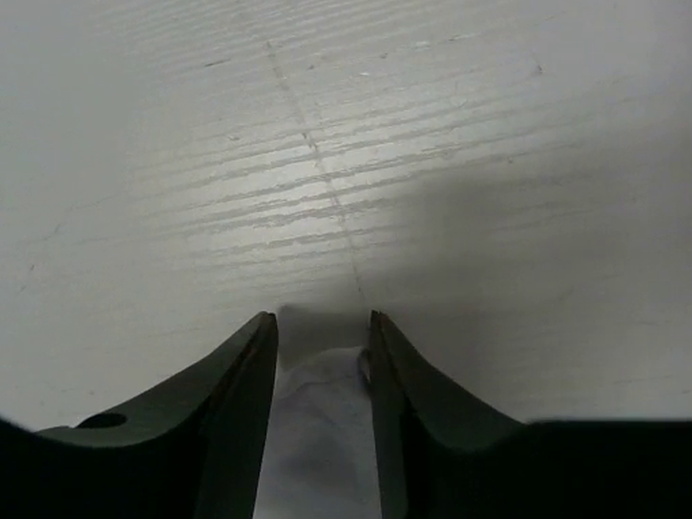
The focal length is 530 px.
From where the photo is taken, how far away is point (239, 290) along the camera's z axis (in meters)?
0.154

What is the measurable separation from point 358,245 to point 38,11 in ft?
0.378

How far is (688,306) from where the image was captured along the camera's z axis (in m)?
0.136

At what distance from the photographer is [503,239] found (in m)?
0.141

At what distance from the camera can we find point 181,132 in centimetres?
15.1

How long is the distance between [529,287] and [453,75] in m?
0.059

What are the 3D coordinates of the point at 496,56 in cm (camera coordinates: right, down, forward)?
(3.9, -5.2, 13.7)

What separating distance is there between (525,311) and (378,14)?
8.8 cm

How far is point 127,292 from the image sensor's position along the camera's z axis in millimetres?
159

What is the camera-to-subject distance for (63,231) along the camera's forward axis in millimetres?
160

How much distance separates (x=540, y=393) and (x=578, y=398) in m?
0.010

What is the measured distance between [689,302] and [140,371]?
155 millimetres

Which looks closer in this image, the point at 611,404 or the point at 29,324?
the point at 611,404

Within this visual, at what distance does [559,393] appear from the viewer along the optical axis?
14.3 cm

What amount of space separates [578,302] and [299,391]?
0.081m

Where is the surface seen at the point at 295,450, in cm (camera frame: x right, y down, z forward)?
(-1.5, 5.6, 15.6)

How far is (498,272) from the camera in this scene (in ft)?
0.467

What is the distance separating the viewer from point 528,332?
5.61 inches

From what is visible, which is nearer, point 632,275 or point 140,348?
point 632,275

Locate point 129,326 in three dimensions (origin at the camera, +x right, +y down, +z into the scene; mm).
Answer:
(-65, 20, 160)

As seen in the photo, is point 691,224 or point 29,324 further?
point 29,324
